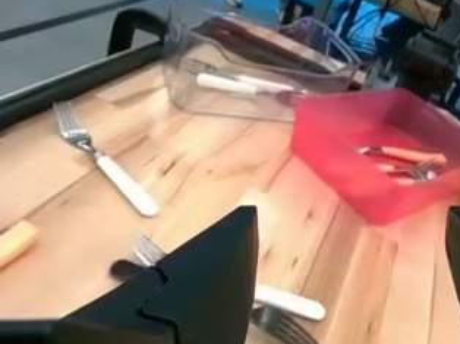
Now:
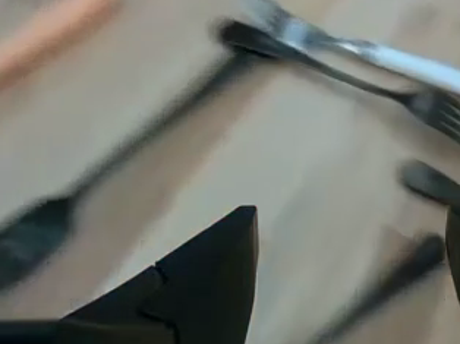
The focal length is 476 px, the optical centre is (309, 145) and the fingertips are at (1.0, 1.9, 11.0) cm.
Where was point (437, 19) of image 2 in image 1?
[274, 257]
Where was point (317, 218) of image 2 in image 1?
out of view
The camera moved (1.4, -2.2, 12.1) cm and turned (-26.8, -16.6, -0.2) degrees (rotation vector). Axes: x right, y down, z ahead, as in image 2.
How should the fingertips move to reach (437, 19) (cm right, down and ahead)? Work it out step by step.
Match in image 1: (274, 257)
Lens distortion: small
With the camera's turn undone = (274, 257) rotated by (26.8, 16.6, 0.2) degrees = (416, 29)
Parallax in x = 416 - 437 = -21 px
Pixels from centre = 416 - 309 = 107 px
Depth = (focal length * move right - pixels from centre * move ahead) / parallax = (476 * 1.4 - 107 * 12.1) / (-21) = (666.4 - 1294.7) / (-21) = -628.3 / (-21) = 29.9 cm
Right of the camera = (x - centre x) * depth / focal length = (437 - 309) * 29.9 / 476 = 8.0 cm
Down from the camera = (y - centre y) * depth / focal length = (19 - 145) * 29.9 / 476 = -7.9 cm
From the fingertips = (right, down, depth) - fingertips = (8.0, -7.9, 29.9) - (1.0, 1.9, 11.0) = (7.0, -9.8, 18.9) cm
Is that point where the fingertips would close? no
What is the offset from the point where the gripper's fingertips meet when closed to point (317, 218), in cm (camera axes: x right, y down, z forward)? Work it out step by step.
Match in image 1: out of view, so can't triangulate
Estimated depth ~ 22.4 cm
Right of the camera = (x - centre x) * depth / focal length = (317 - 309) * 22.4 / 476 = 0.4 cm
Down from the camera = (y - centre y) * depth / focal length = (218 - 145) * 22.4 / 476 = 3.4 cm
From the fingertips = (right, down, depth) - fingertips = (0.4, 3.4, 22.4) - (1.0, 1.9, 11.0) = (-0.6, 1.5, 11.4) cm
Is that point where the fingertips would close? no
